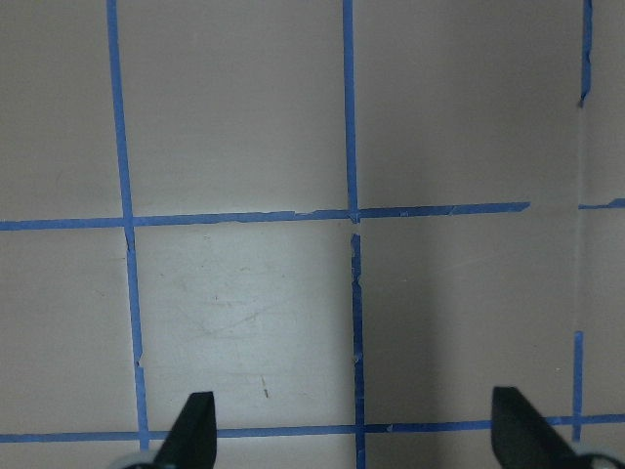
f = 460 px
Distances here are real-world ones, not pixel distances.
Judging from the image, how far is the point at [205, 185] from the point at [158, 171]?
They're about 0.050 m apart.

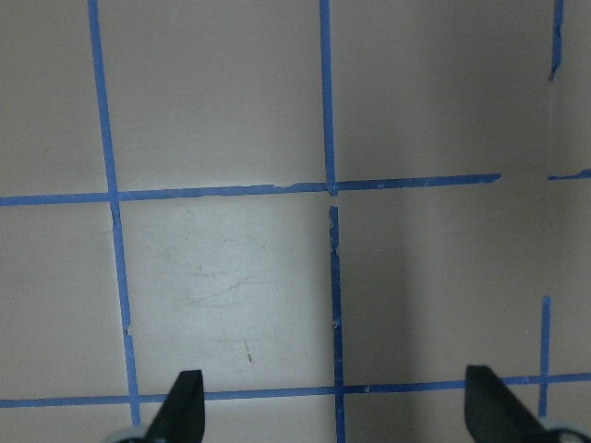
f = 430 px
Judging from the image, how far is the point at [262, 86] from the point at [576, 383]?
They're about 0.502 m apart.

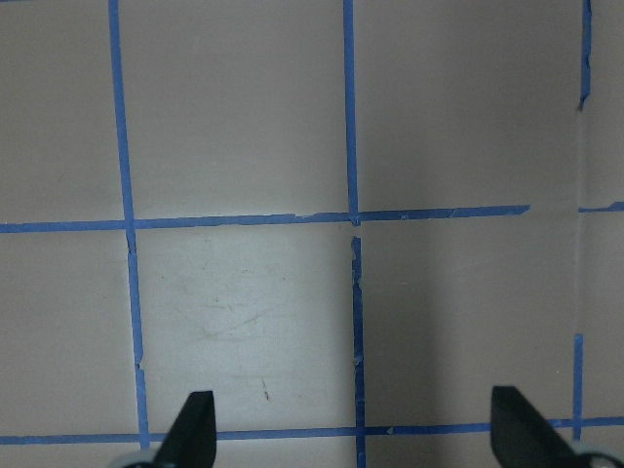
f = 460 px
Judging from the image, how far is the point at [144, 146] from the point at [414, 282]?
They're about 0.318 m apart.

